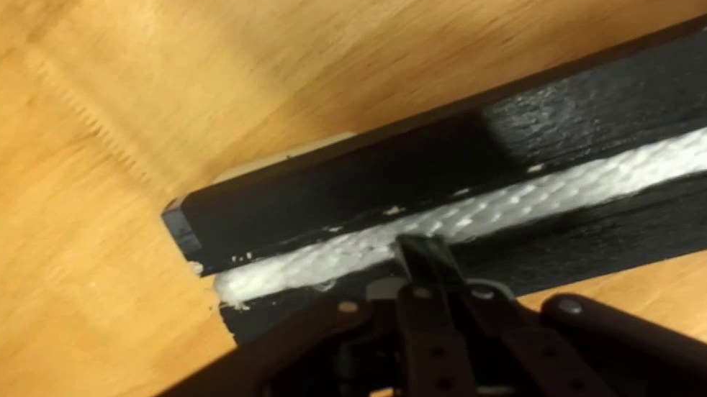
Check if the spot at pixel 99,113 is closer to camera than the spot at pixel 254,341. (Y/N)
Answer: N.
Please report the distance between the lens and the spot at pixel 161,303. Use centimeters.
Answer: 25.6 centimetres.
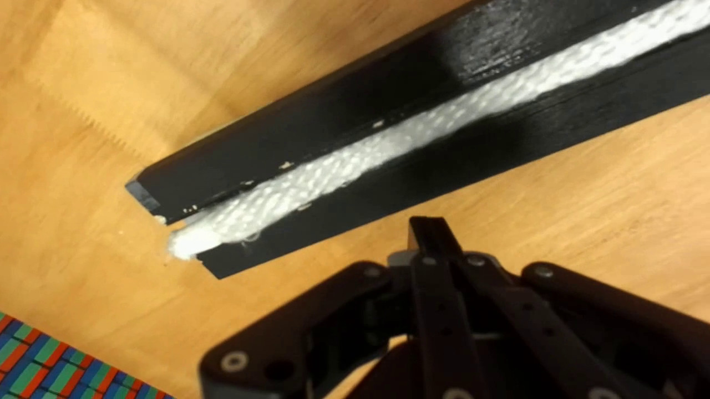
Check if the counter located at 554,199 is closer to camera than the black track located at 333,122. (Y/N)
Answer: N.
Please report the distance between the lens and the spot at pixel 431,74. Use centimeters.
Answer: 15.1 centimetres.
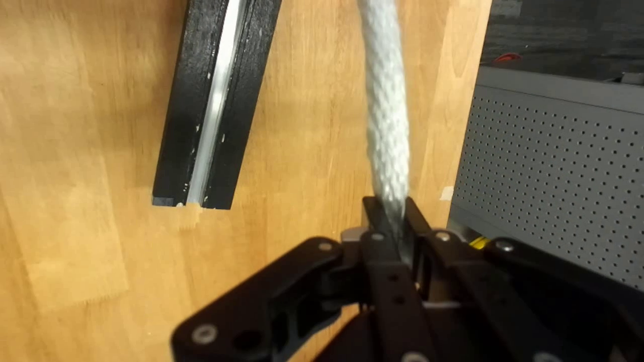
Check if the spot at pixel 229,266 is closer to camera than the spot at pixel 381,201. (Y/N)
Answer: N.
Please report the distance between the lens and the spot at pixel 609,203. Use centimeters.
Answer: 85.3 centimetres.
